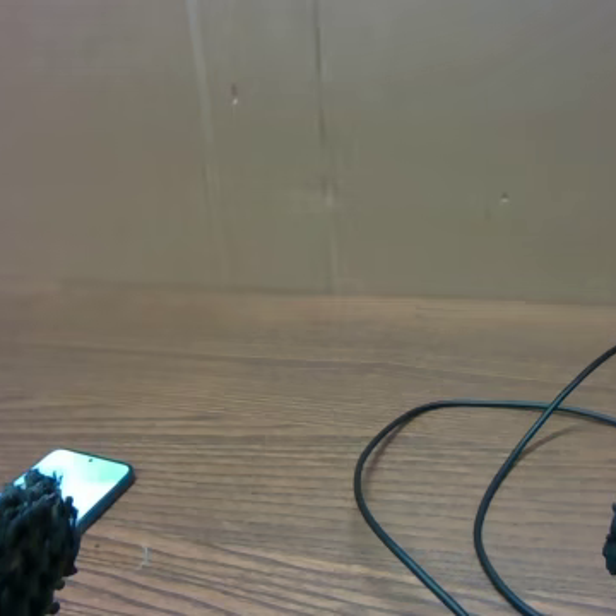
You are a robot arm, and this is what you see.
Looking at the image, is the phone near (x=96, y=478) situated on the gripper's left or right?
left
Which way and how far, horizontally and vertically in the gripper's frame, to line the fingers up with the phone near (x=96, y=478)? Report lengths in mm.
left 177 mm; down 190 mm
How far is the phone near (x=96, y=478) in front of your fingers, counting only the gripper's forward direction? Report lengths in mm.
218 mm
